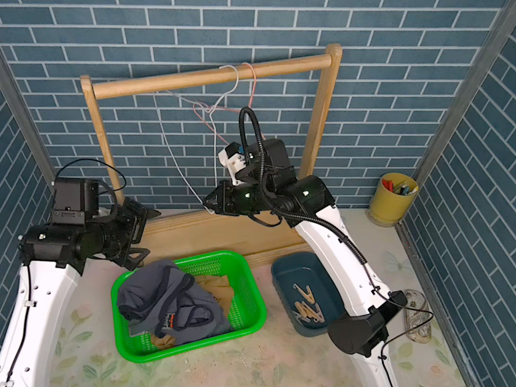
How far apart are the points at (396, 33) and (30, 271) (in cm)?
93.3
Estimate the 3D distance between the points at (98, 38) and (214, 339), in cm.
77.4
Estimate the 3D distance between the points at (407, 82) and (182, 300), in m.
0.816
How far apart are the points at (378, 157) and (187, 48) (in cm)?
66.0
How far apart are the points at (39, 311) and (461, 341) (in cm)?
106.4
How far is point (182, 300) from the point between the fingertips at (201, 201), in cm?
25.8
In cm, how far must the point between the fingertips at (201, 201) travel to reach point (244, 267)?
28.4
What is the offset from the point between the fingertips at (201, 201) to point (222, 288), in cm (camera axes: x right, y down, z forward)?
4.5, 21.9, 21.7
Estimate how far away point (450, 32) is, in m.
0.827
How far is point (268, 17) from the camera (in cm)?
79.8
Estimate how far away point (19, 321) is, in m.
0.428
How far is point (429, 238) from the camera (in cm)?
111.7
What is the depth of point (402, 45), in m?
0.850
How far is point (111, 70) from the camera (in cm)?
89.1
